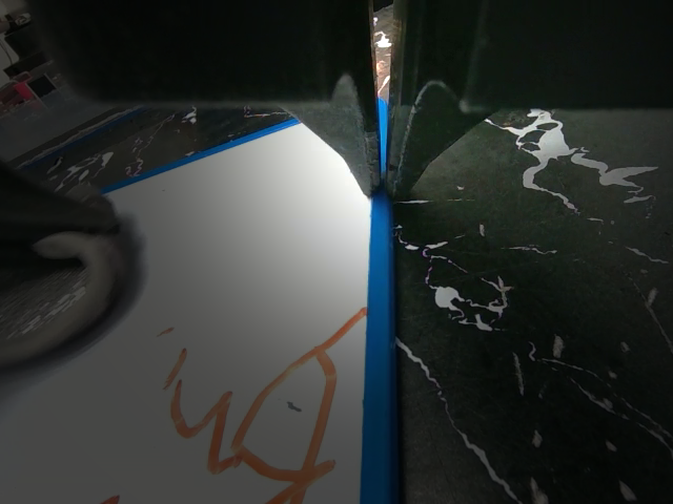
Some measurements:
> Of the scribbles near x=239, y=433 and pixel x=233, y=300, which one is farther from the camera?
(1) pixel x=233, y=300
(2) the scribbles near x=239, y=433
1
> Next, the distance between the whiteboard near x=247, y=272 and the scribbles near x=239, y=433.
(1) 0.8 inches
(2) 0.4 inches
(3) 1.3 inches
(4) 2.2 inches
4
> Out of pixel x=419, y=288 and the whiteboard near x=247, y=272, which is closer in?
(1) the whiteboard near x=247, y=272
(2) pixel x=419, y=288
2
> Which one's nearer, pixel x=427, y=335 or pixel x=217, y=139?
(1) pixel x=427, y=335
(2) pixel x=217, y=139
1
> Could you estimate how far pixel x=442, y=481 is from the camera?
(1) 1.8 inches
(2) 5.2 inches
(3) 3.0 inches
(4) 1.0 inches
3
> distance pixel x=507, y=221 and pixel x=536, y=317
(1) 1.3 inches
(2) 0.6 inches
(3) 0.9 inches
1
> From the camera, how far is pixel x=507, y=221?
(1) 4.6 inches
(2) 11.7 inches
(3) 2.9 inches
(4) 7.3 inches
1
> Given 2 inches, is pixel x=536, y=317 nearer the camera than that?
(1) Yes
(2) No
2
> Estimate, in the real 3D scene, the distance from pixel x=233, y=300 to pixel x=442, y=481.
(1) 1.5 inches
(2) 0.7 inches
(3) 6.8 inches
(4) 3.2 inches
4
